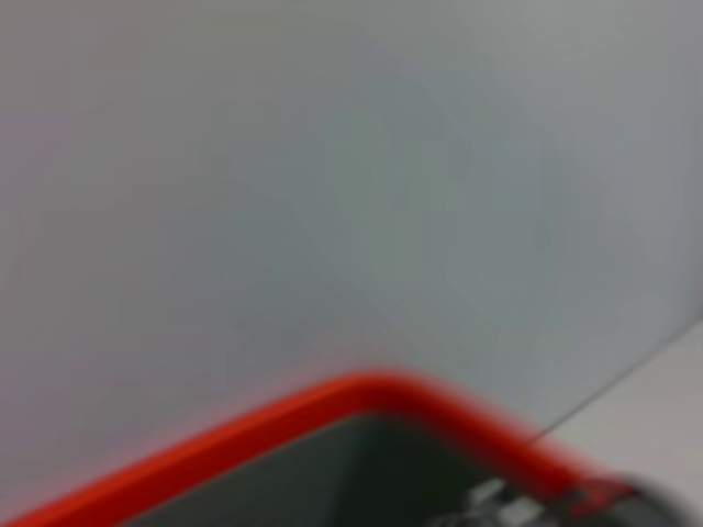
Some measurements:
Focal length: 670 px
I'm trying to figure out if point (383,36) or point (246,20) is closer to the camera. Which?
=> point (246,20)
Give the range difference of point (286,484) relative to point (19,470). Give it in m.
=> 0.085
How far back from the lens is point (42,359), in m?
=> 0.257
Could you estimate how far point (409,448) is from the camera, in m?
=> 0.372
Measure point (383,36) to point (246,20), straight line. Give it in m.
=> 0.076
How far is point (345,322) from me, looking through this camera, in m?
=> 0.361
